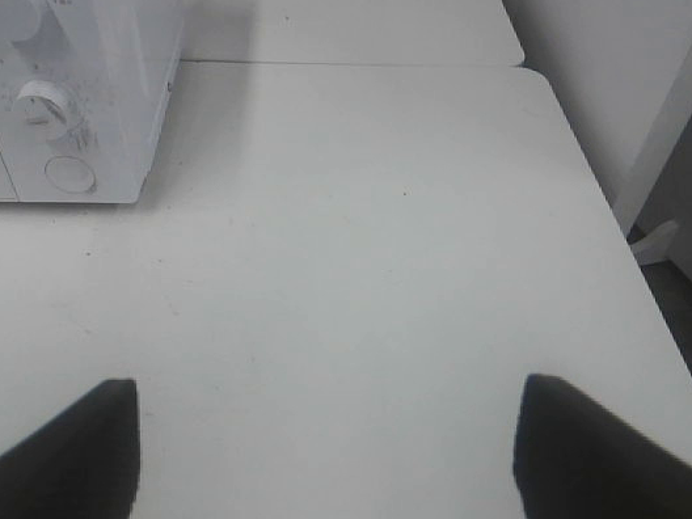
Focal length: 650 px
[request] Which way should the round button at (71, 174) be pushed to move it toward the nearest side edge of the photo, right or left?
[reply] left
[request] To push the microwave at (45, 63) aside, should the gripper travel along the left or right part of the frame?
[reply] left
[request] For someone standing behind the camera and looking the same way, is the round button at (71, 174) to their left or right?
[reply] left
